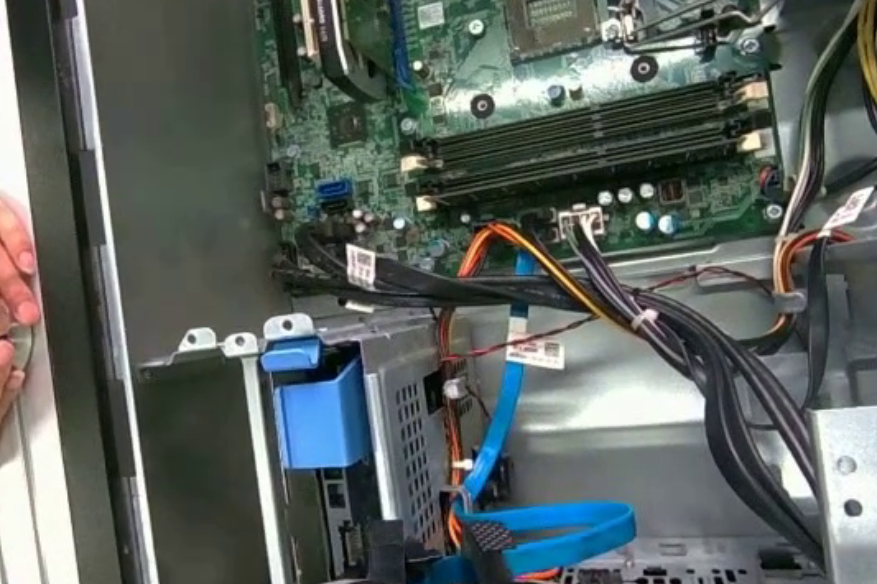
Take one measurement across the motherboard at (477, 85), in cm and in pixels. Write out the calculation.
Actual size ~ 24.5 cm
Edge pixels: (264, 85), (767, 85)
Apparent size = 767 - 264 = 503 px
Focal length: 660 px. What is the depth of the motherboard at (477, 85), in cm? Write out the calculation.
Distance from the camera = focal length * actual size / apparent size = 660 * 24.5 / 503 = 32.1 cm
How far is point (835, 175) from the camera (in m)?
0.275
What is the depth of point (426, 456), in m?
0.245
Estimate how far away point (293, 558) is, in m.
0.210
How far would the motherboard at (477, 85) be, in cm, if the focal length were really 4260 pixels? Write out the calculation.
Distance from the camera = focal length * actual size / apparent size = 4260 * 24.5 / 503 = 207.5 cm
